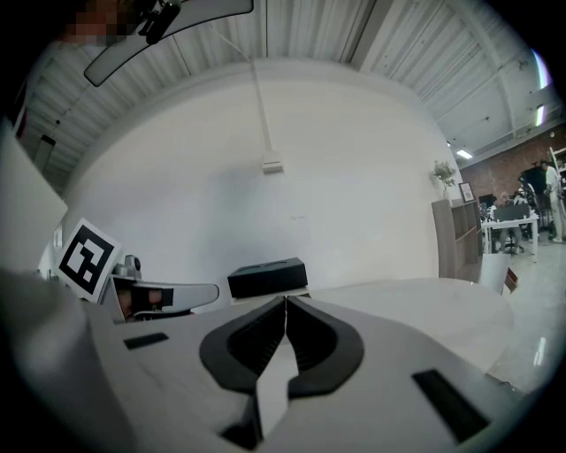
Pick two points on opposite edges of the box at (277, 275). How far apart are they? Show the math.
Physical size ~ 23.6 cm
Edge pixels: (229, 285), (305, 270)
Size in pixels = sqrt((305 - 229)**2 + (285 - 270)**2) = 77 px
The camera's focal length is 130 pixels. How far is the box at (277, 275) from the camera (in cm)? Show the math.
Distance from the camera = focal length * physical size / size in pixels = 130 * 23.6 / 77 = 39.8 cm
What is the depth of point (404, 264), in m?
0.558
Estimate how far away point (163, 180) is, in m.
0.541
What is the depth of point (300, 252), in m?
0.540
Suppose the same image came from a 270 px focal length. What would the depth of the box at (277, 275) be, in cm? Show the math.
Distance from the camera = focal length * physical size / size in pixels = 270 * 23.6 / 77 = 82.8 cm
